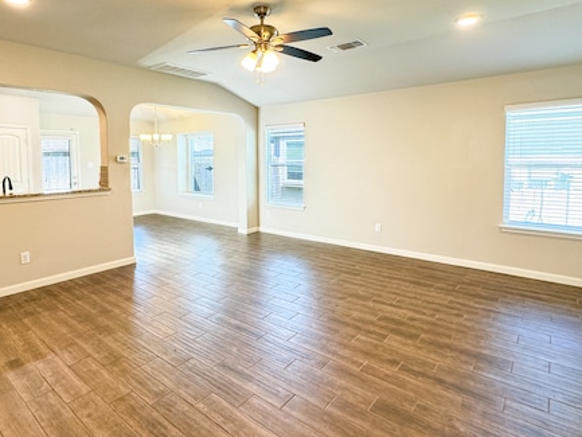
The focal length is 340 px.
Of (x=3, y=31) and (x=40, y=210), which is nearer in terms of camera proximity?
(x=3, y=31)

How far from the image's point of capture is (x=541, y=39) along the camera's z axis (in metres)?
3.40

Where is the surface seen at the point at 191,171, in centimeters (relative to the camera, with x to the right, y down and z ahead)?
(-248, -121, 822)

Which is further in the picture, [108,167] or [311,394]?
[108,167]

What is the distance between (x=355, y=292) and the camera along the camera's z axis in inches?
155

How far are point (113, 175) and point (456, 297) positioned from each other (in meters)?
4.30

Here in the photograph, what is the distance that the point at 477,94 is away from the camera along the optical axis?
4435 mm

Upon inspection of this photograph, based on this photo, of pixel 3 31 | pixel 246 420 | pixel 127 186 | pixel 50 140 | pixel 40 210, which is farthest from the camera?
pixel 50 140

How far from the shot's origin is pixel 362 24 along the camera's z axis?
3010 millimetres

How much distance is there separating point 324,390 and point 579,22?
3.69 meters

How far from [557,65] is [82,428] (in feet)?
17.6

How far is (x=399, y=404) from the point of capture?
2.22 meters

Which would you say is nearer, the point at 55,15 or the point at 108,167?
the point at 55,15

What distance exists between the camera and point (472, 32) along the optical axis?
333 centimetres

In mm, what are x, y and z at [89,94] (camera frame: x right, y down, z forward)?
(-2473, -1525, 3862)

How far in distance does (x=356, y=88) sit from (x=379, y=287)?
2900mm

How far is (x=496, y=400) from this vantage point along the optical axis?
2299 millimetres

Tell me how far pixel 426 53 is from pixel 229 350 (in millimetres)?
3705

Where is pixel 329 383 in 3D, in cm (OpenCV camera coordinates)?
(23, 104, 238)

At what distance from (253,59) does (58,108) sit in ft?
19.5

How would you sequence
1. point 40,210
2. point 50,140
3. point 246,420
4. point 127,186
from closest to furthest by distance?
point 246,420 → point 40,210 → point 127,186 → point 50,140

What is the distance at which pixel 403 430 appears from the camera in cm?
201

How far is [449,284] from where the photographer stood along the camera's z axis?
13.9ft
